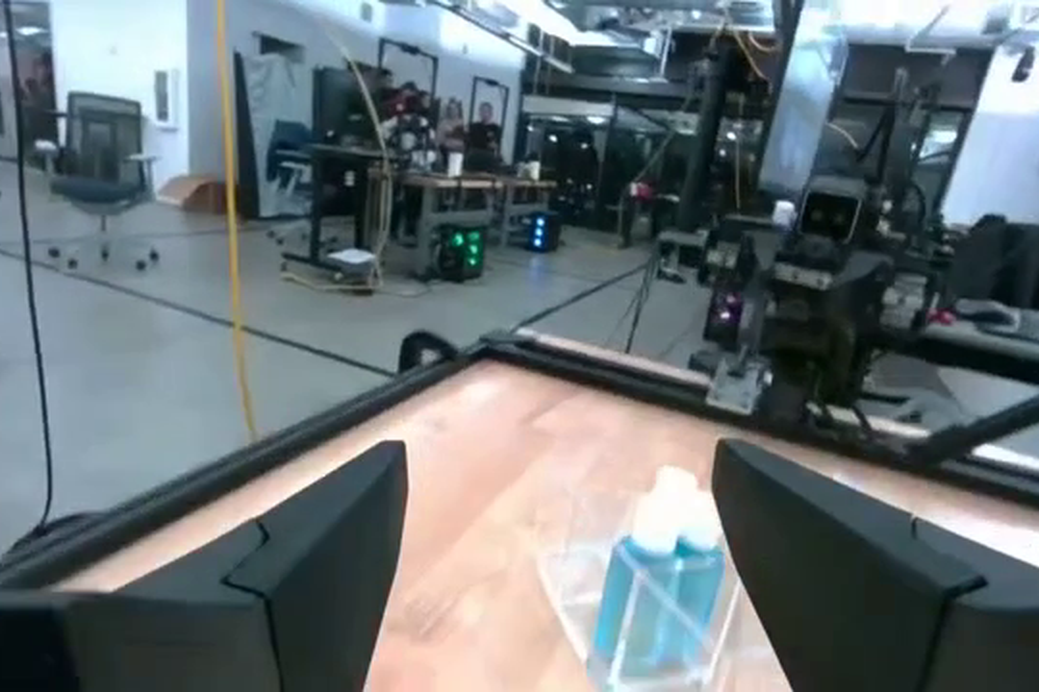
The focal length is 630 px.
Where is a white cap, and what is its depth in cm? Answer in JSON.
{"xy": [701, 519], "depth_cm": 31.2}
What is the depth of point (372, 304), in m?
3.578
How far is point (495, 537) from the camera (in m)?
0.426
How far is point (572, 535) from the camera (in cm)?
43.9
